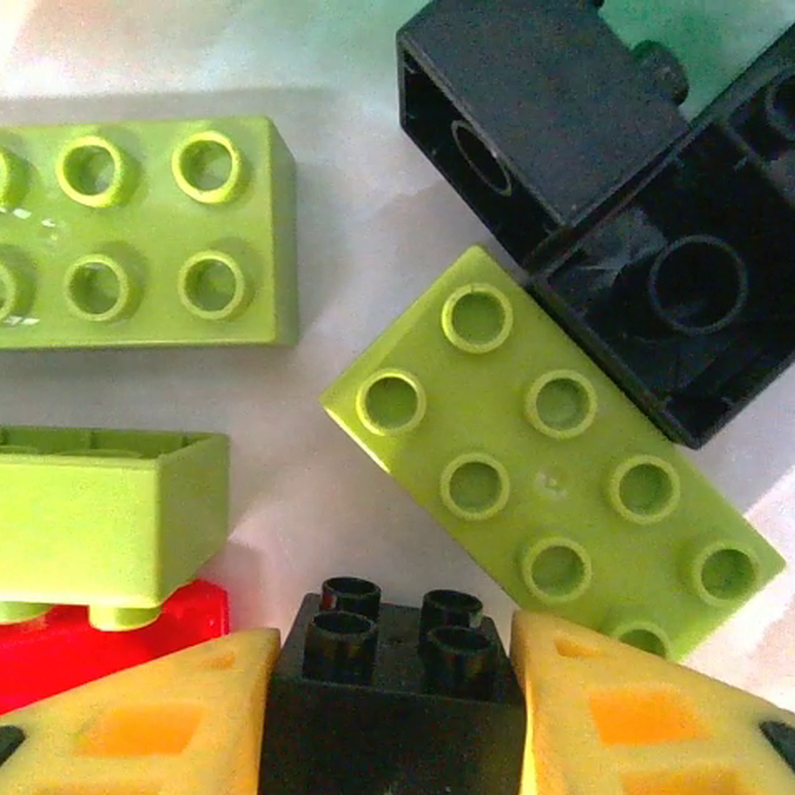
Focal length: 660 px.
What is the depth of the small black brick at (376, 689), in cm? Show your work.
Actual size ~ 2.8 cm
Edges: (269, 689), (520, 689)
Size in the image = 520 - 269 = 251 px
Distance from the camera = focal length * actual size / size in the image = 660 * 2.8 / 251 = 7.4 cm
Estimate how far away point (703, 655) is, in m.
0.112
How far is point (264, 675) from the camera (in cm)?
7.5
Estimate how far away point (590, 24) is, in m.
0.075
